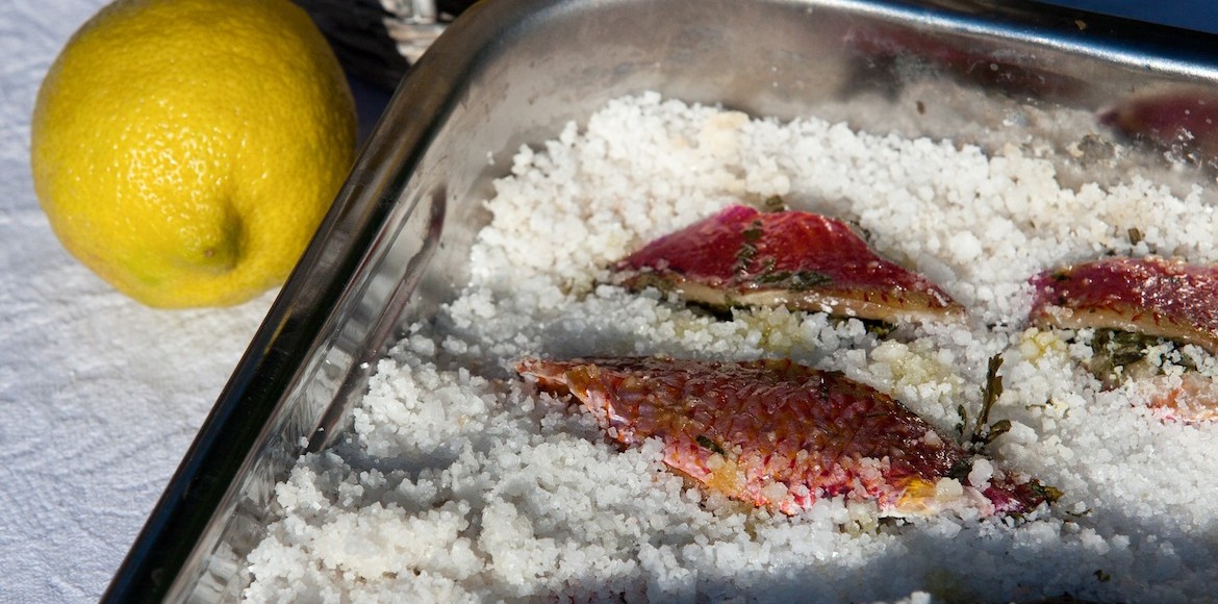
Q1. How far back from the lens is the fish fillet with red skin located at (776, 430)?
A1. 38.3 cm

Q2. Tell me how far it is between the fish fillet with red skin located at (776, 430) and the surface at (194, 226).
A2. 15.4 cm

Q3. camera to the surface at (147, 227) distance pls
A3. 43.0 cm

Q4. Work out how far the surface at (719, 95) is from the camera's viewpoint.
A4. 48.1 cm

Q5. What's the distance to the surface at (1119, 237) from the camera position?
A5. 44.6 cm

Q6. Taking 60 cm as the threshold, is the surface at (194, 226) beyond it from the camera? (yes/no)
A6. No

